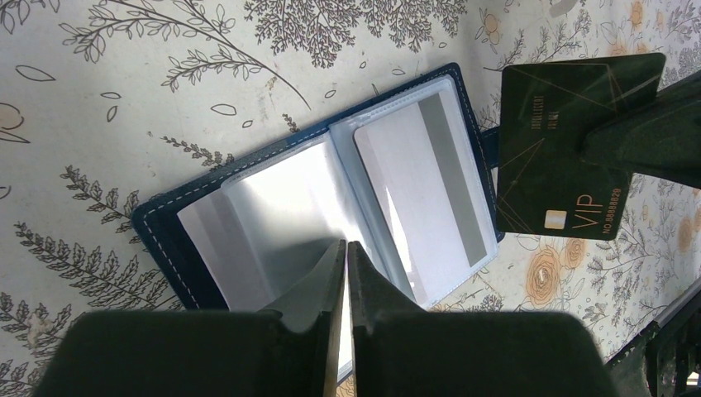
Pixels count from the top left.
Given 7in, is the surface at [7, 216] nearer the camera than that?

Yep.

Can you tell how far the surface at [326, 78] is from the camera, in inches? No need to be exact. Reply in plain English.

The distance from the camera to the surface at [326, 78] is 6in.

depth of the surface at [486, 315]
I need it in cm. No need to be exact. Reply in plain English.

In this image, the depth of the surface at [486, 315] is roughly 3cm.

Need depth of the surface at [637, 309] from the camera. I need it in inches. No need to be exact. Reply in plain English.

The distance from the camera to the surface at [637, 309] is 13in.

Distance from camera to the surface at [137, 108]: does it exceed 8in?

Nope.

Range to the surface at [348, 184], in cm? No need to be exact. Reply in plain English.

The surface at [348, 184] has a depth from the camera of 14cm.

